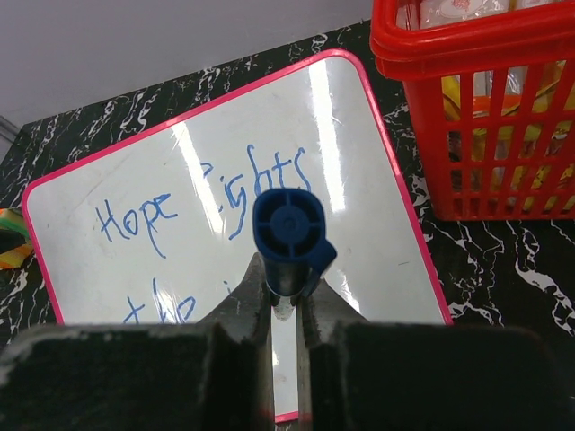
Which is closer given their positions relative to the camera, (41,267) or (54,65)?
(41,267)

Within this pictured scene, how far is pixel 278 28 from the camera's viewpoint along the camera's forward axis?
60.2 centimetres

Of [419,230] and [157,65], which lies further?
[157,65]

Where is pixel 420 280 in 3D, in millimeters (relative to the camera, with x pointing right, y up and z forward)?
(102, -48, 276)

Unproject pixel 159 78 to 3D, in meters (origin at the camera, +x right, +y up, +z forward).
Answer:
(-0.264, 0.282, 0.701)

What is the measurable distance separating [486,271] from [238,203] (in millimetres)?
241

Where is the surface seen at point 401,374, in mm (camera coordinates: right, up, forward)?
(11, -16, 36)

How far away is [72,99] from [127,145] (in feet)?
1.892

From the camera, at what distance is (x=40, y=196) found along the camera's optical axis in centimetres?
33.7

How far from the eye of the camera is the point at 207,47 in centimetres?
63.6

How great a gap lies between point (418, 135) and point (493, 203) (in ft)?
0.411

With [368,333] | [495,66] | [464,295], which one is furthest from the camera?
[464,295]

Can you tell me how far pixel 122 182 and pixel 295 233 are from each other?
298 mm

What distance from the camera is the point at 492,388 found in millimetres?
35

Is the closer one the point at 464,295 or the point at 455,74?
the point at 455,74

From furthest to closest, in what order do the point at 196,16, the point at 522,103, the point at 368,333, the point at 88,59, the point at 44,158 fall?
the point at 44,158, the point at 88,59, the point at 196,16, the point at 522,103, the point at 368,333

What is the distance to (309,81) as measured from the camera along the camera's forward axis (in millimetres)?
283

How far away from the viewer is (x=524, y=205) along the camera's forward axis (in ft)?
1.022

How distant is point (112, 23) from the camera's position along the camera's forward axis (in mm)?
602

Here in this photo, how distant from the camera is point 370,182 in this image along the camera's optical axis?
0.279 metres

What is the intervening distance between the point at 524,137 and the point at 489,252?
146mm

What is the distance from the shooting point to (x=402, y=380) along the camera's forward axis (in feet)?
0.116

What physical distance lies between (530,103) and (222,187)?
22.5 cm
